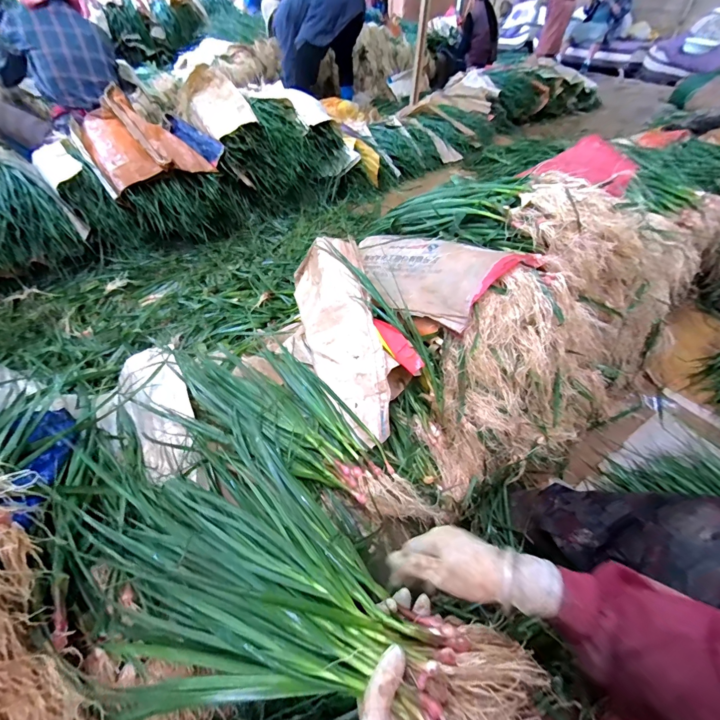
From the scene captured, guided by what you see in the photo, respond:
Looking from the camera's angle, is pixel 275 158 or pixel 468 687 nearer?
pixel 468 687

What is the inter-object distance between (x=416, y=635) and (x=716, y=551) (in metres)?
0.333

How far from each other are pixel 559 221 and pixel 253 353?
0.716 meters

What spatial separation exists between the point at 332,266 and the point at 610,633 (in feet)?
2.491

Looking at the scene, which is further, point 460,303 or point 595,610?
point 460,303

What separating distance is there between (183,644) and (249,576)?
0.079 meters

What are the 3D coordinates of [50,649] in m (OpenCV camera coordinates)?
(-0.284, 0.265, 0.336)

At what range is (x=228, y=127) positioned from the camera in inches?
58.11

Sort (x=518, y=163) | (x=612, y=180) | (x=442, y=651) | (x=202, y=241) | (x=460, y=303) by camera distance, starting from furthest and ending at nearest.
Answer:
(x=518, y=163) → (x=202, y=241) → (x=612, y=180) → (x=460, y=303) → (x=442, y=651)

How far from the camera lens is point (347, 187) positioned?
1.999 m

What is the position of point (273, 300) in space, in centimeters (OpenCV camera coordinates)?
(-27.2, -18.6, 114.8)

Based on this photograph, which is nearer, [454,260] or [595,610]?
[595,610]

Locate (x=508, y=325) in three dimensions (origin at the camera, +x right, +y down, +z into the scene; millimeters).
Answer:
(266, -61, 654)

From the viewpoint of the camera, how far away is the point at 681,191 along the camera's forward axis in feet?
3.994

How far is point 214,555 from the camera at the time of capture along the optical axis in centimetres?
40.6

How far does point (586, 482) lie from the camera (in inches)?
35.63

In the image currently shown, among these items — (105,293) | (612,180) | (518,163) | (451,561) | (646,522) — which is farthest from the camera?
(518,163)

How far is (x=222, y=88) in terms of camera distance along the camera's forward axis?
5.324 ft

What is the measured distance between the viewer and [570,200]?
0.694 m

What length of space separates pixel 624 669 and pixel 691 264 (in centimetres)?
134.0

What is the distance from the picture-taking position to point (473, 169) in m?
2.511

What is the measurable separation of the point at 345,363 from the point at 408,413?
0.539ft

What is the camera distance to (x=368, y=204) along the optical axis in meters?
2.072
